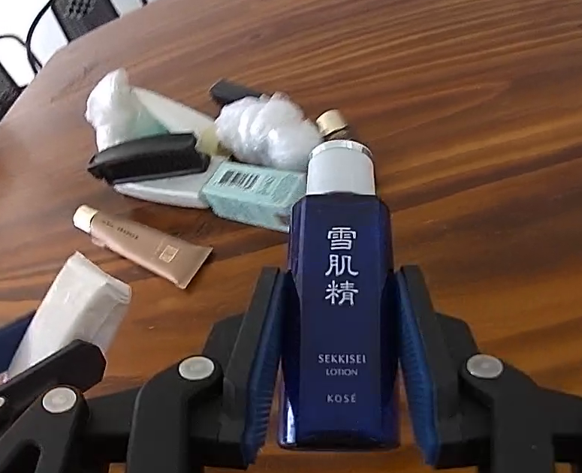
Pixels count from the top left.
Between the white packet located at x=69, y=317 and the spot at pixel x=30, y=185, the lens is nearest to the white packet located at x=69, y=317.
Between the spot at pixel x=32, y=67 and the dark blue lotion bottle located at x=342, y=264, the one closer to the camera is the dark blue lotion bottle located at x=342, y=264.
Between the spot at pixel x=580, y=251 and the spot at pixel x=170, y=198, the more distant from the lens is the spot at pixel x=170, y=198.
Comparing the spot at pixel x=573, y=256 with the spot at pixel x=539, y=28, the nearer to the camera is the spot at pixel x=573, y=256.
From the viewpoint of this photo, the spot at pixel x=12, y=278 is 34.1 centimeters away.
A string stretched from the white packet located at x=69, y=317 to the dark blue lotion bottle located at x=342, y=264 would measure 12.0 centimeters.
